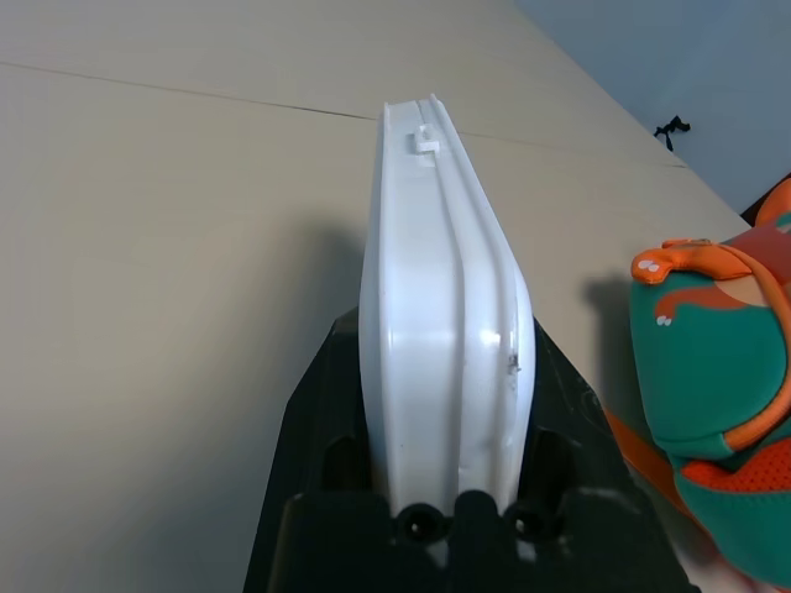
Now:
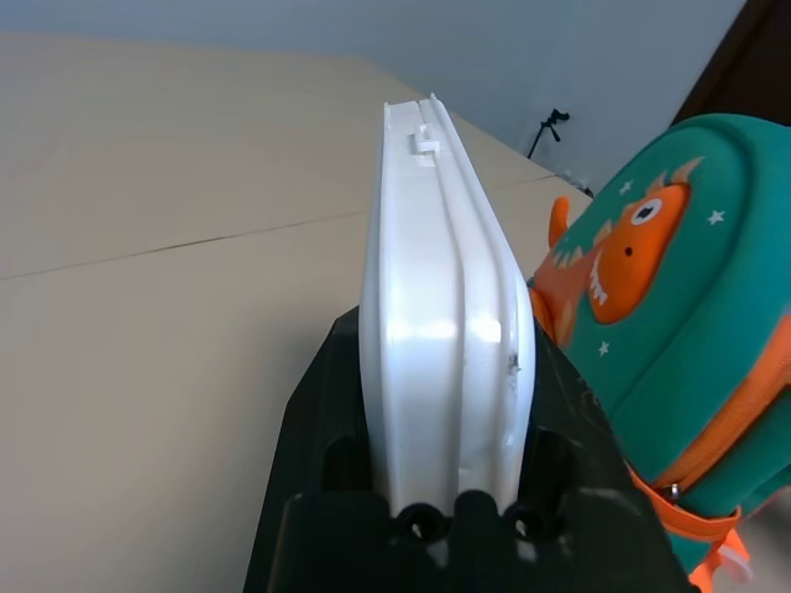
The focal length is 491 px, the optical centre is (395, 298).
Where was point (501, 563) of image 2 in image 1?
on the gripper
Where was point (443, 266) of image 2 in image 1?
moved
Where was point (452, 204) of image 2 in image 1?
moved
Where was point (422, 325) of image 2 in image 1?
moved
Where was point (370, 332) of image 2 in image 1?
moved
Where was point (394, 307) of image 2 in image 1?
moved
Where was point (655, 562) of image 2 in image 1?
on the gripper
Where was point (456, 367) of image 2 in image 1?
moved
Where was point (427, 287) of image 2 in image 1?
moved
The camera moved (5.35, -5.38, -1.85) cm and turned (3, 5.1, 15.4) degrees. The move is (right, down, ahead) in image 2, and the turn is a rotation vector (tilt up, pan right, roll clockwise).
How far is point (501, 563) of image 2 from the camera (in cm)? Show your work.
Match in image 1: it moves with the camera, so can't triangulate
Depth by eye ≈ 5.5 cm
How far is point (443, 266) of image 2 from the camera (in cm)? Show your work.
Match in image 1: it moved, so can't triangulate
Depth by eye ≈ 8.1 cm
